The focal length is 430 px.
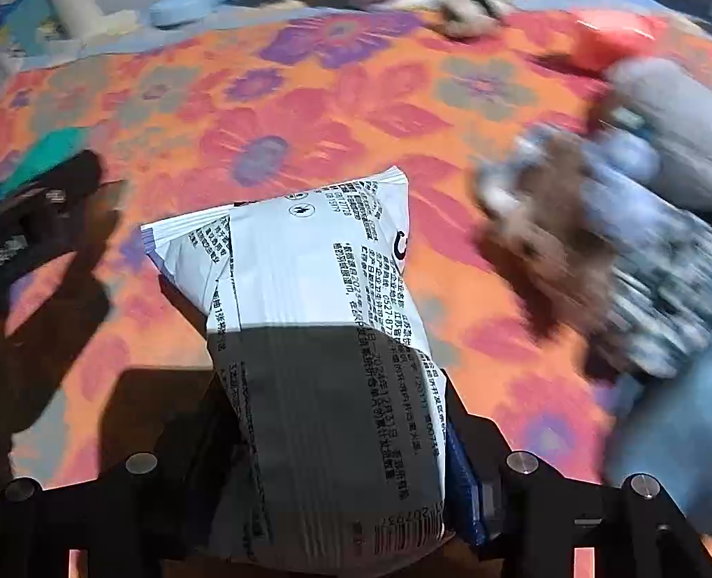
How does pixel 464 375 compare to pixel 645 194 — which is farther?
pixel 464 375

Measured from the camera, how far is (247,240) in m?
0.103

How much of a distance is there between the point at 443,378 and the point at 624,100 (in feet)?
0.427

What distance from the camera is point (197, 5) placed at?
0.325m

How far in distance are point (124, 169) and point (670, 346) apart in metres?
0.273

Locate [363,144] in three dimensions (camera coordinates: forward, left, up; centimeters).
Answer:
(19.8, -0.4, 6.9)

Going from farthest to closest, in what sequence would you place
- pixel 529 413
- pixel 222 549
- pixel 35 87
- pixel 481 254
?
pixel 35 87, pixel 481 254, pixel 529 413, pixel 222 549

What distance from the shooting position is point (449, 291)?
0.502 feet

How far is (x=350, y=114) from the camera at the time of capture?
0.696 ft

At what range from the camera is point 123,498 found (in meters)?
0.063

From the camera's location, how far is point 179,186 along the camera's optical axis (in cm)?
20.4

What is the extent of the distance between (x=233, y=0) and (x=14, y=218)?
393 mm

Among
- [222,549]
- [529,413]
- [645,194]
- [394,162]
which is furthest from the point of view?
[394,162]

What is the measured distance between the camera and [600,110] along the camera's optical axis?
192 mm

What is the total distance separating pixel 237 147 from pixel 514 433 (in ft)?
0.610

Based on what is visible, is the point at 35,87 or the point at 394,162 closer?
the point at 394,162

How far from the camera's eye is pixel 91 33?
0.362m

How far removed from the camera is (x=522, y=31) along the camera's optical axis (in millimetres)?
239

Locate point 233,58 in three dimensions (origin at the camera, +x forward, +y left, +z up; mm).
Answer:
(267, 86, 165)

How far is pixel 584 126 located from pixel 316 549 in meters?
0.215

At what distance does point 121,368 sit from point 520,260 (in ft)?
0.534

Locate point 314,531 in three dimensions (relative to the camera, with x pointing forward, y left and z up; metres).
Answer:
(0.077, 0.008, -0.049)

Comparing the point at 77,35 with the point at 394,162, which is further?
the point at 77,35
